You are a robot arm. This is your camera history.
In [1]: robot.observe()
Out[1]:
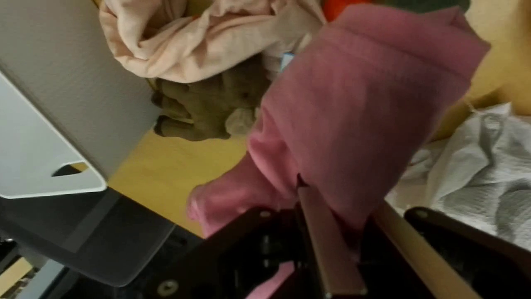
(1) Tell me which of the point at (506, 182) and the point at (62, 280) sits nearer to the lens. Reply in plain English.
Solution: The point at (506, 182) is closest.
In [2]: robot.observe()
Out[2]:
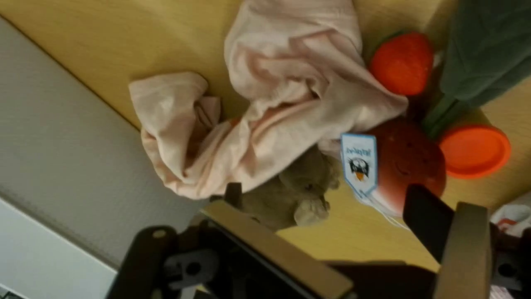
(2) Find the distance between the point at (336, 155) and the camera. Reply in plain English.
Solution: Approximately 265 millimetres.
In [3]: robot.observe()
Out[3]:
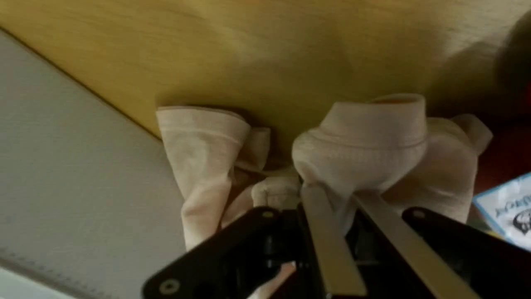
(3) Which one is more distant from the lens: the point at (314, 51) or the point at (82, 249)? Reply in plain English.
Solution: The point at (82, 249) is further away.
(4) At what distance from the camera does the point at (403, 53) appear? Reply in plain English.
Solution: 185 millimetres or so.
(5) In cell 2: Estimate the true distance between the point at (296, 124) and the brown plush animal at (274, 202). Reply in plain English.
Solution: 110 millimetres
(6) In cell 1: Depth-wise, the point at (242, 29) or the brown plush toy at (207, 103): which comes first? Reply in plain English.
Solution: The point at (242, 29) is in front.
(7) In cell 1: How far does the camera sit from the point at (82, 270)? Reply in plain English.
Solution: Somewhere near 726 millimetres.
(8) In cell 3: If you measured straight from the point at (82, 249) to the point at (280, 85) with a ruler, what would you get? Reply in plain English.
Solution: It comes to 196 millimetres.
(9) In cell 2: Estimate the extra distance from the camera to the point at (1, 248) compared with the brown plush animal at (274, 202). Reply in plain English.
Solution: Depth difference is 191 millimetres.
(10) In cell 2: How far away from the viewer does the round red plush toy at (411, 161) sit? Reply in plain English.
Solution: 217 millimetres, roughly.
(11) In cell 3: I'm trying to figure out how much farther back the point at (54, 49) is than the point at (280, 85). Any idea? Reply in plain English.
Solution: That's about 35 millimetres.
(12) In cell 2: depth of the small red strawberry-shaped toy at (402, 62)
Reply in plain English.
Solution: Somewhere near 220 millimetres.
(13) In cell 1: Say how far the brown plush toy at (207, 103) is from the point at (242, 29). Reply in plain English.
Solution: Best guess: 109 millimetres.
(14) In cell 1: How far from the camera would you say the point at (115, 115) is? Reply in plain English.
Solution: Roughly 396 millimetres.
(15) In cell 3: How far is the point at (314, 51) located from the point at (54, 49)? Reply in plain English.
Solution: I'd say 223 millimetres.
